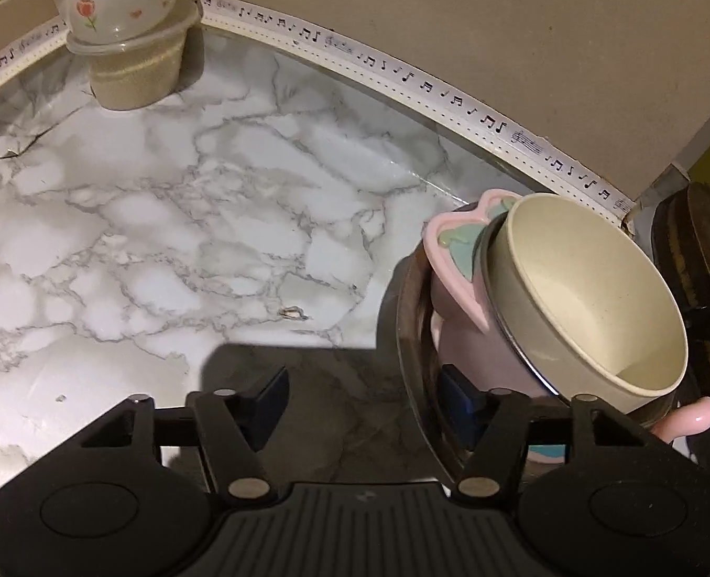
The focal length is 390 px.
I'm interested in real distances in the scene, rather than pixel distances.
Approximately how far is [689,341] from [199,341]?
0.394m

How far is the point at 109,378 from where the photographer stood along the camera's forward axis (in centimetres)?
16.7

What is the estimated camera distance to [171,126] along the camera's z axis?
0.854 feet

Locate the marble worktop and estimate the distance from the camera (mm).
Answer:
(160, 224), 217 mm

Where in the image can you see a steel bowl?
[414, 349]

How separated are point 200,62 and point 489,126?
0.829ft

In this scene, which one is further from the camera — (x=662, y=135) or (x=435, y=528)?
(x=662, y=135)

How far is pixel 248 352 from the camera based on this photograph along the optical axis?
0.192 meters

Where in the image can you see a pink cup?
(466,328)

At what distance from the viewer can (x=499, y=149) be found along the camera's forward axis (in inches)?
9.49

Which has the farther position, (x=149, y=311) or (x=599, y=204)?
(x=599, y=204)

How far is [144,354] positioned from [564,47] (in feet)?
0.964

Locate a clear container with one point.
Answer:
(139, 43)

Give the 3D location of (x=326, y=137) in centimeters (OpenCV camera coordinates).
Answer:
(-2.2, -11.6, 28.7)

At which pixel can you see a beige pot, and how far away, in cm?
(136, 79), 23.9 cm

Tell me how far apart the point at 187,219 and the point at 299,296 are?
0.283 feet

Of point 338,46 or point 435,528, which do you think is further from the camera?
point 338,46

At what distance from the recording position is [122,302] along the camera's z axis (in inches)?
7.38

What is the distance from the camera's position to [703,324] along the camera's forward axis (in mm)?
247

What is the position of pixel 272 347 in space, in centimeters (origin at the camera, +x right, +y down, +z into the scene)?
(-4.2, 3.0, 19.6)

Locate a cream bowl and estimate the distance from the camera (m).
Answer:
(594,297), 0.169 m

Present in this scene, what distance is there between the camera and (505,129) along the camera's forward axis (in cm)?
24.1

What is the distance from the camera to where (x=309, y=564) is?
4.4 centimetres
